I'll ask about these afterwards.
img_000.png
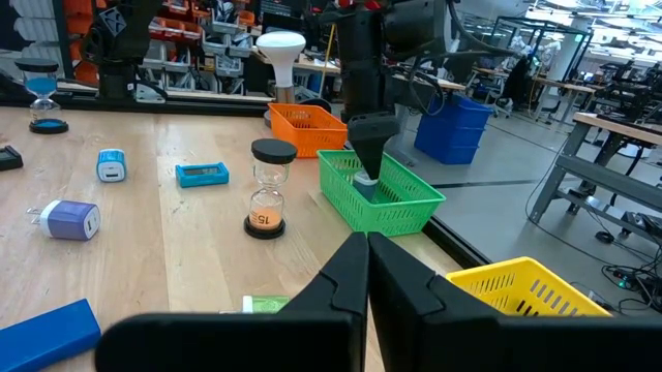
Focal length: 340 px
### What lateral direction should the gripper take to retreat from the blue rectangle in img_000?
right

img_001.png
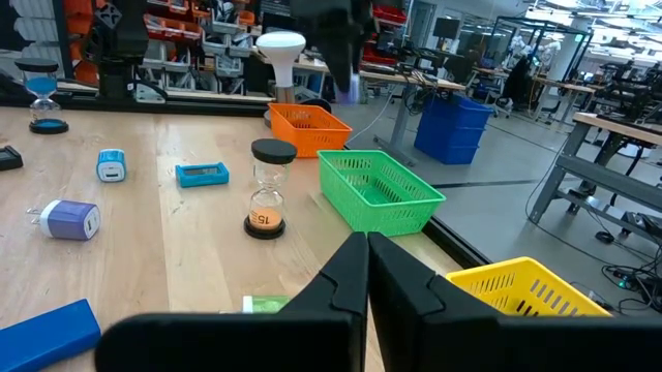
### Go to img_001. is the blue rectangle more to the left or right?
left

